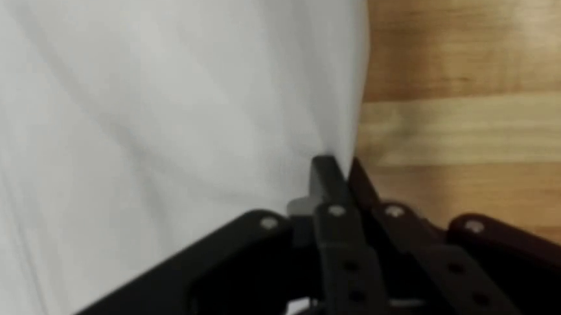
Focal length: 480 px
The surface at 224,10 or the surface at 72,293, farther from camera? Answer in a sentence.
Of the two, the surface at 224,10 and the surface at 72,293, the farther is the surface at 72,293.
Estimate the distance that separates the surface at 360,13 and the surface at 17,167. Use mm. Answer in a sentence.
The surface at 360,13 and the surface at 17,167 are 158 mm apart.
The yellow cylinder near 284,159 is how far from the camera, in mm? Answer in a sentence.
I don't see any yellow cylinder in this image.
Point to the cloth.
112,56
